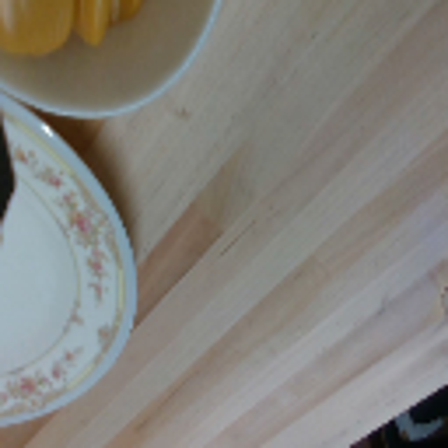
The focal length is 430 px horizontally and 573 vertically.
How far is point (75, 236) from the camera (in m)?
0.258
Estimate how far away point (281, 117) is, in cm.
24.5
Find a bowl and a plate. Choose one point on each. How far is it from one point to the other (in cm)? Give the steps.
Bowl: pixel (141, 57), depth ≈ 17.7 cm
Plate: pixel (64, 323), depth ≈ 30.0 cm
Gap across the image ≈ 12.8 cm
Depth gap = 30.0 − 17.7 = 12.3 cm
Straight-line distance = √(gap across the image² + depth gap²) = √(12.8² + 12.3²) = 17.8 cm
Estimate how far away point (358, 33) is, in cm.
22.3
